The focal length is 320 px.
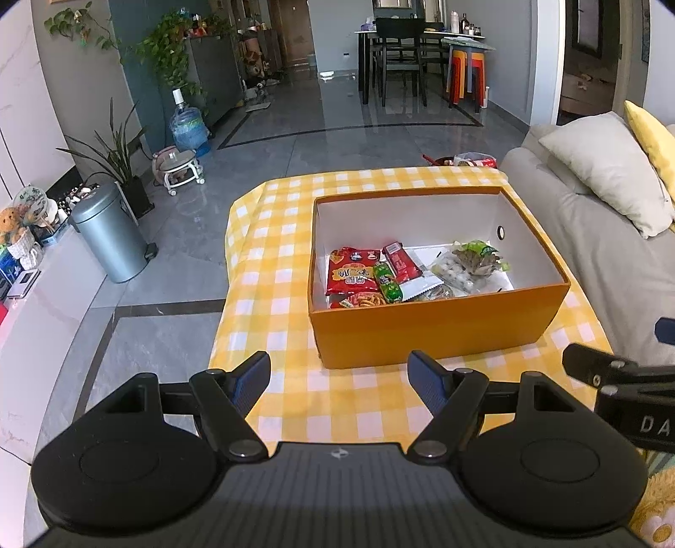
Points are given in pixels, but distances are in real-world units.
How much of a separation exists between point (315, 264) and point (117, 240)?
1157 mm

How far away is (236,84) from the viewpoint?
9.635 feet

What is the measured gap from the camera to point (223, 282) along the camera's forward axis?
3.639ft

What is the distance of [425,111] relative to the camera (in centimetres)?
235.3

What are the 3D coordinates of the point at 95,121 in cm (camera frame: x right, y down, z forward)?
(-147.8, -97.9, 128.7)

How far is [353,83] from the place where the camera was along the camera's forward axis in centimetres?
341.8

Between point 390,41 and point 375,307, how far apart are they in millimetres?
3372

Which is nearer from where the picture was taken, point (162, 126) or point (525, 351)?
point (525, 351)

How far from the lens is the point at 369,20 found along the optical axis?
2.35 metres

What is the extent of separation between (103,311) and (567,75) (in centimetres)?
410.1

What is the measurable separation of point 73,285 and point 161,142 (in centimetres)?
156.1

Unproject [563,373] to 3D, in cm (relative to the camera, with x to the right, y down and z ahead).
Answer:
(29.6, 12.0, 32.5)

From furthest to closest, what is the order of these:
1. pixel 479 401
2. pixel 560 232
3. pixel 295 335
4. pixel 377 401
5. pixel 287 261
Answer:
pixel 560 232 > pixel 287 261 > pixel 295 335 > pixel 377 401 > pixel 479 401

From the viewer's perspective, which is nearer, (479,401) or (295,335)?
(479,401)

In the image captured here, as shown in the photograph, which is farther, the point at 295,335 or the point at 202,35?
the point at 202,35

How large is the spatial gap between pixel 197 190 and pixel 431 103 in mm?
2200

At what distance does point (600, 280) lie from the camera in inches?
19.99

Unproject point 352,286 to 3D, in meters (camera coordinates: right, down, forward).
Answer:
(0.017, 0.005, 0.424)

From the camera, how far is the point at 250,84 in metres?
3.63

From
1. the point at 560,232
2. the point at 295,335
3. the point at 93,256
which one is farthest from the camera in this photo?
the point at 93,256

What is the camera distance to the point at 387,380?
14.30 inches

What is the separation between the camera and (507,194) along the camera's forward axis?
41.5 centimetres

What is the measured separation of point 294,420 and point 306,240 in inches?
12.90
